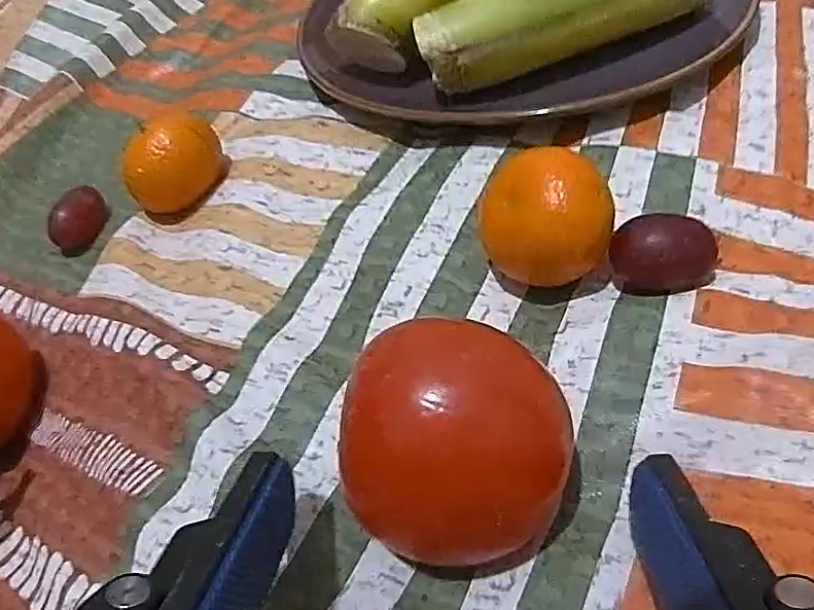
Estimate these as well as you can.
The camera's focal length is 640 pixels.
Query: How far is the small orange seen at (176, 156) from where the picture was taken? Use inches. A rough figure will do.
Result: About 8 in from the camera.
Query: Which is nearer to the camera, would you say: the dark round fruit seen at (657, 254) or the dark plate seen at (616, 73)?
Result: The dark round fruit.
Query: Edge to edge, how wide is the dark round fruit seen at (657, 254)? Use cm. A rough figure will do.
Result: 2 cm
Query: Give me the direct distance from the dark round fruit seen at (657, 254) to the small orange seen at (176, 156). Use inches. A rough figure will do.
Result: It's about 6 in.
